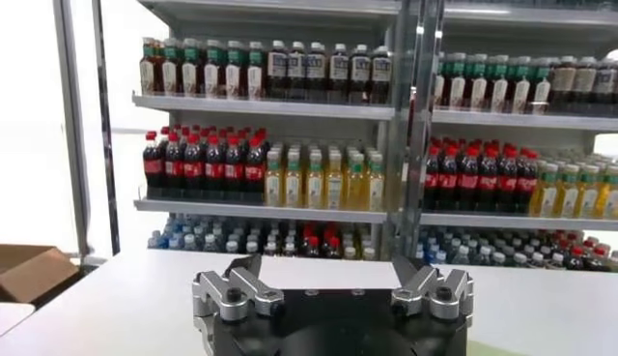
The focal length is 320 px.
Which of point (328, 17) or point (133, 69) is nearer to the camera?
point (328, 17)

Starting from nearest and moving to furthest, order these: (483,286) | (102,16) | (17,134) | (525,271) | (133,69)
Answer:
(483,286) < (525,271) < (102,16) < (133,69) < (17,134)

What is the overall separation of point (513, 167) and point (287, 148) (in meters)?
0.814

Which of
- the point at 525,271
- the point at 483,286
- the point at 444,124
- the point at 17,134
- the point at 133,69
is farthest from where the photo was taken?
the point at 17,134

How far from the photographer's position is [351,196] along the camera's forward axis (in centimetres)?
113.4

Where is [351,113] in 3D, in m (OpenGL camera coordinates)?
(0.143, 0.237, -1.087)

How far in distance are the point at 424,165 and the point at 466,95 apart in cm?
34.6

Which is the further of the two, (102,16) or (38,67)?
(38,67)

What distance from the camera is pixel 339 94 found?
3.578 feet

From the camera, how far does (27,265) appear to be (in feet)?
5.264

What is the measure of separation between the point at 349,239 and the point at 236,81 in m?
0.719

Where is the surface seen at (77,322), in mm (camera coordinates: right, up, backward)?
(-292, -175, -398)

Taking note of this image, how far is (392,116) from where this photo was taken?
107.2 centimetres

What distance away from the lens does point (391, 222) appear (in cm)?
107.0

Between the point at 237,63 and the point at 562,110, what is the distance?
1143 millimetres

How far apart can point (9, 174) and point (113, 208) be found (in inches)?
52.01

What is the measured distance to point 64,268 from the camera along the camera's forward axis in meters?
1.755

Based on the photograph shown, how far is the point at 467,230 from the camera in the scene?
1.373 metres

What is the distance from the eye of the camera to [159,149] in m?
1.101

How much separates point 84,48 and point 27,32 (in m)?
0.299

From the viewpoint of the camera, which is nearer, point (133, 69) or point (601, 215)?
point (601, 215)

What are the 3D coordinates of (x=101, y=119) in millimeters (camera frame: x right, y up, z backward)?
(-636, 195, -970)

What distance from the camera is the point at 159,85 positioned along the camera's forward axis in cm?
109.4
